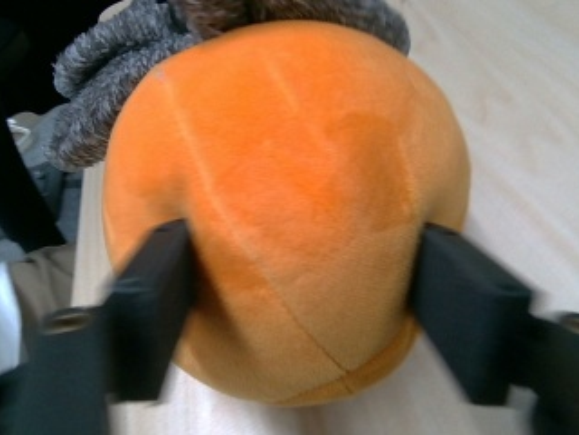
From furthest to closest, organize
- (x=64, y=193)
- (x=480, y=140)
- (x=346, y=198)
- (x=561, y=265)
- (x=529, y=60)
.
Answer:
(x=64, y=193), (x=529, y=60), (x=480, y=140), (x=561, y=265), (x=346, y=198)

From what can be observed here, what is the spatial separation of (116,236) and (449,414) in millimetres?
125

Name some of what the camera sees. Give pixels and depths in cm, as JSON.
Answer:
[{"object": "orange ball", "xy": [286, 198], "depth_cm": 8.3}]

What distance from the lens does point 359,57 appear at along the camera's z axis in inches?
3.62

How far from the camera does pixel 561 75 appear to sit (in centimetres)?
23.1

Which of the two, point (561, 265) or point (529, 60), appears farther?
point (529, 60)

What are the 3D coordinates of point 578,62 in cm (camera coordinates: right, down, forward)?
(16.4, -8.8, 23.5)

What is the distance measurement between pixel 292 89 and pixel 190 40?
6.5cm

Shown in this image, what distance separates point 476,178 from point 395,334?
13.1 centimetres

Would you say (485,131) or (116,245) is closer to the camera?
(116,245)

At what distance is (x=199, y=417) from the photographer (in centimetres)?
15.2

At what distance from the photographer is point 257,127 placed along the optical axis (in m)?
0.085

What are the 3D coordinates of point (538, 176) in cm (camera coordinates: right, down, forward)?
(11.6, -1.9, 19.2)

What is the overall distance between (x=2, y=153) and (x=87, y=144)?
12.73 inches

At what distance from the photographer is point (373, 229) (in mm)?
86

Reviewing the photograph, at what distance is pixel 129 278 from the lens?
68mm

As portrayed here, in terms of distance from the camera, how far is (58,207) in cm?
123.5

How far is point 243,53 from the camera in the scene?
9.2cm
